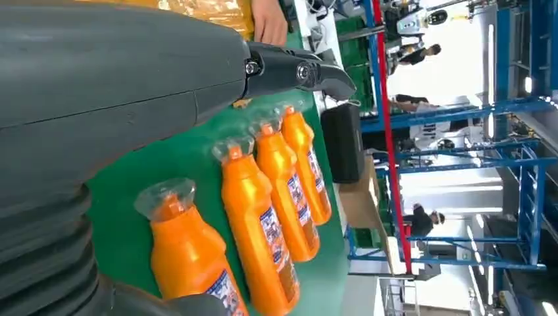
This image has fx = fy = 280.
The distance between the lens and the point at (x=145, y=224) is 288 millimetres.
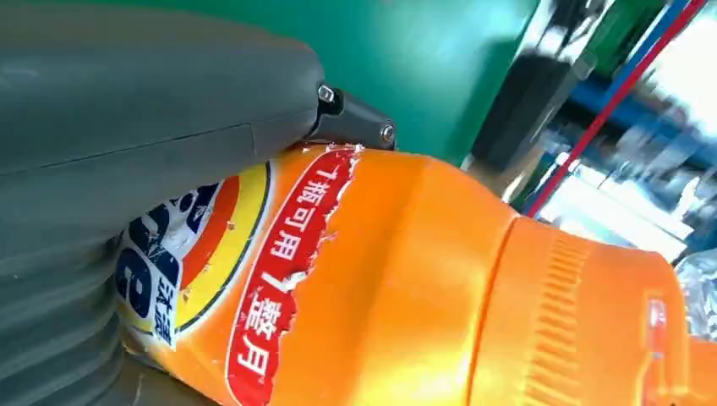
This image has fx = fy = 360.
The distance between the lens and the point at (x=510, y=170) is 740 millimetres.
